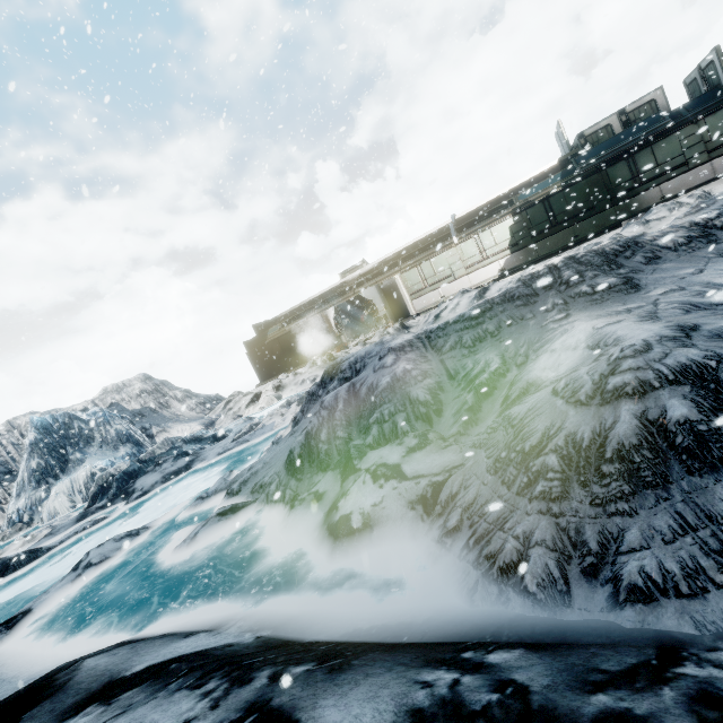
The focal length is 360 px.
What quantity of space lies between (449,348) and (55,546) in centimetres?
1146

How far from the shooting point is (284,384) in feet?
71.6

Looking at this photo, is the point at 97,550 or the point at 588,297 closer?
the point at 588,297

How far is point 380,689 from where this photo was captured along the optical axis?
1.50 m

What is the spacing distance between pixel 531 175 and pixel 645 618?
23707 millimetres

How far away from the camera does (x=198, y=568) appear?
16.9 ft

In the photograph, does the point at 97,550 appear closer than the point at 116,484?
Yes

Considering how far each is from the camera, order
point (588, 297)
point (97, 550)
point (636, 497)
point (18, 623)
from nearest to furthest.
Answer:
point (636, 497) < point (588, 297) < point (18, 623) < point (97, 550)

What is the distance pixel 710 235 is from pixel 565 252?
1416 centimetres

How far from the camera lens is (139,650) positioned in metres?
3.05

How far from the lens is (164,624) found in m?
4.00

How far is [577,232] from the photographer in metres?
17.9

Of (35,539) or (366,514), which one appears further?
(35,539)

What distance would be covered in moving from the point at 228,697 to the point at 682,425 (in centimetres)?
296

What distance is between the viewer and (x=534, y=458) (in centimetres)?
283

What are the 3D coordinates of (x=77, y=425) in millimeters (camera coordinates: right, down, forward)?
(-17119, 3846, 21781)

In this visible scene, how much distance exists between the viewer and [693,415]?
2293mm

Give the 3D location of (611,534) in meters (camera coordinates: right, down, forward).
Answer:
(1.52, 1.05, 2.19)

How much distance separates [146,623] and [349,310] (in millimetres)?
31270

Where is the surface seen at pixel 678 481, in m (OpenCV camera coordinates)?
(1.90, 0.72, 2.17)

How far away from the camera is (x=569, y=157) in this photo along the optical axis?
19.4 m

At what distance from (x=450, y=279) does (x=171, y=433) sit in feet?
64.0

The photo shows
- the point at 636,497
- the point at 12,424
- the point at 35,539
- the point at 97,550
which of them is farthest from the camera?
the point at 12,424
